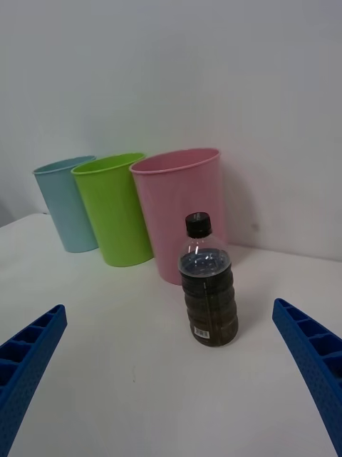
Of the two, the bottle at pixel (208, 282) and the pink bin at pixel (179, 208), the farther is the pink bin.
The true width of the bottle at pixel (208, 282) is 6.5 cm.
